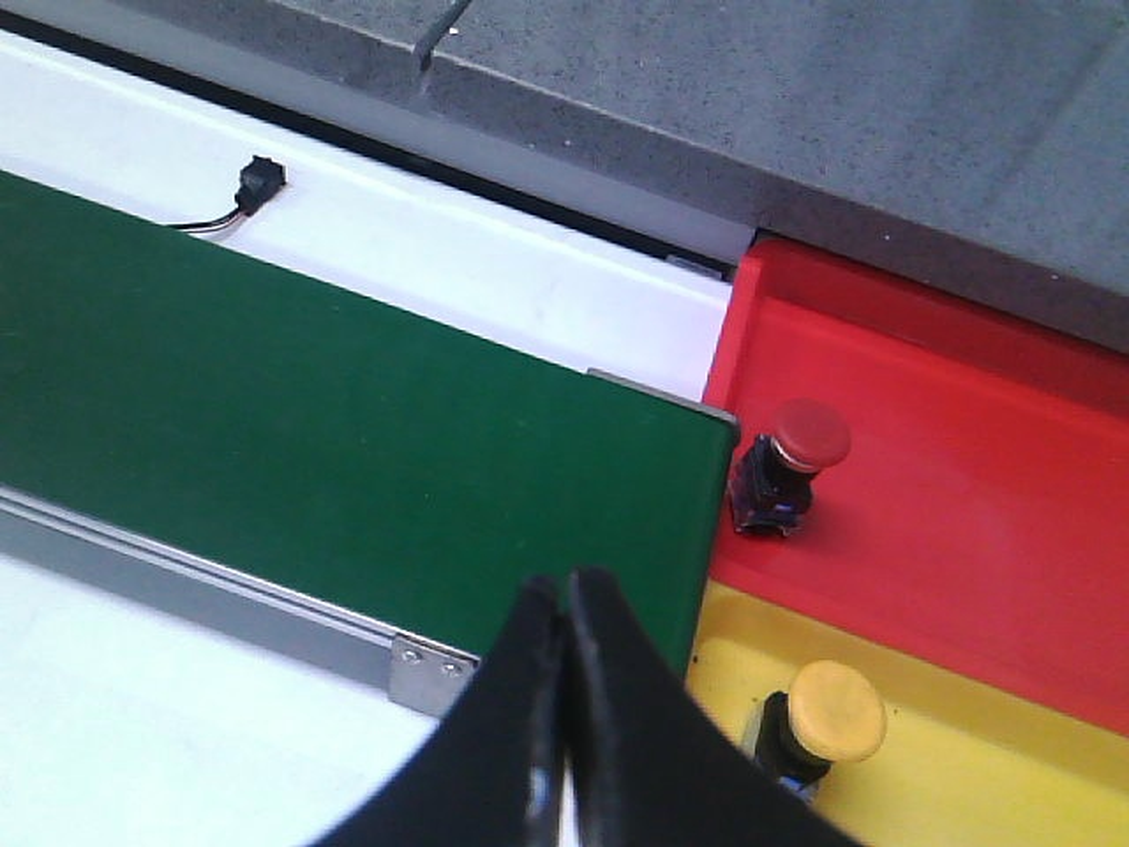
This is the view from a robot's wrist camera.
Q: Is the yellow button at <837, 713> farther from the camera or closer to it than the red tray at <962, 542>?
A: Closer
Q: Horizontally speaking, does the red tray at <962, 542> need to move left or right to be in the middle of the image?
A: Left
Q: With the gripper camera view in mind, would the yellow button at <837, 713> be narrower than 2.7 in?
A: Yes
Q: Is the red button at <808, 431> narrow enough for a 0.6 in grip?
A: No
Q: Along the camera's axes, how far is it from the red tray at <962, 542> to the red button at <808, 431> in each of left/right, up/down and forward/back?
A: 4.1 in to the left, 2.5 in up and 2.9 in back
Q: To reach the yellow button at <837, 713>, which vertical direction in the picture must the red button at <808, 431> travel?
A: Down
